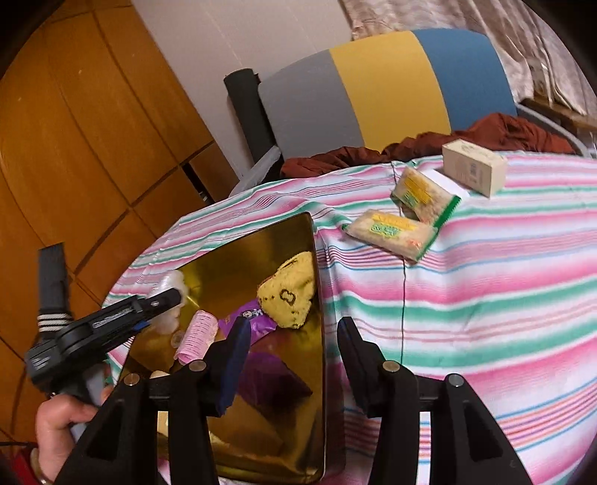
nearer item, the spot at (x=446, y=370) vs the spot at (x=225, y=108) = the spot at (x=446, y=370)
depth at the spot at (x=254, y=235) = 31 centimetres
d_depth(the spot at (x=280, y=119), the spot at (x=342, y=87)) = 18 centimetres
